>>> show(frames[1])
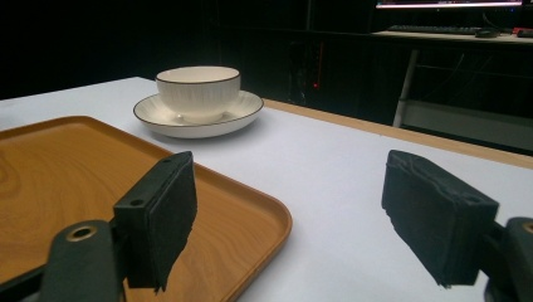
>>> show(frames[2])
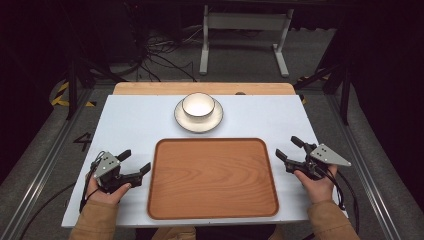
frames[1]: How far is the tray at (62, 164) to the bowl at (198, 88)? Close to 6.6 inches.
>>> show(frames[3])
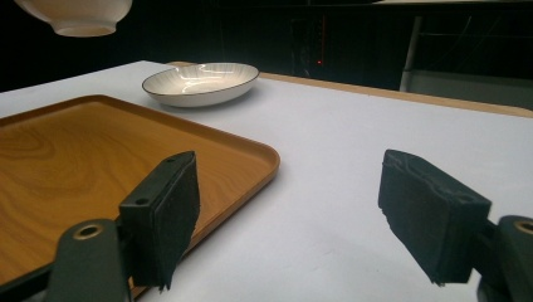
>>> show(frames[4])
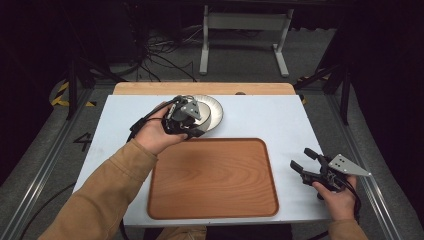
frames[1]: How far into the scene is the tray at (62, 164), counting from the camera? Its depth is about 11.3 inches.
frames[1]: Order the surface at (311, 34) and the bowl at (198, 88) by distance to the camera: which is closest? Should be the bowl at (198, 88).
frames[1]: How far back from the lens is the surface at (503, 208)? Somewhere near 9.5 inches.
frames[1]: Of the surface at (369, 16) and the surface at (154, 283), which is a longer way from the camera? The more distant is the surface at (369, 16).
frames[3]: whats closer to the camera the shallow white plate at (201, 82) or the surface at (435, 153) The surface at (435, 153), it seems.
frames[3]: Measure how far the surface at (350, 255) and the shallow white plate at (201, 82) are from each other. About 16.0 inches, straight-line.
